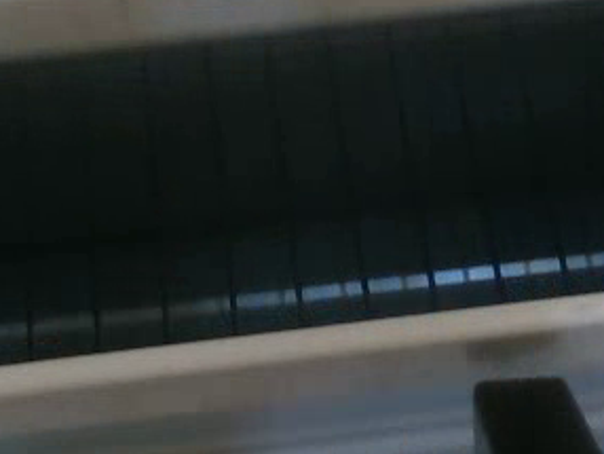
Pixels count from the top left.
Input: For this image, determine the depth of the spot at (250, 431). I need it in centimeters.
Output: Close to 45 centimeters.
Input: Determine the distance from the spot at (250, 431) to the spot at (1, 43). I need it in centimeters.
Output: roughly 27 centimeters
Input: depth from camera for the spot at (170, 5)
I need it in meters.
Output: Somewhere near 0.19 meters.
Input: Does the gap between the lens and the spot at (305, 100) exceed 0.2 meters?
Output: yes
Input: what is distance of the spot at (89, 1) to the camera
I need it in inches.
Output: I'd say 7 inches.
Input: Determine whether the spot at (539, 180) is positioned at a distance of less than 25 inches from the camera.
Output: yes
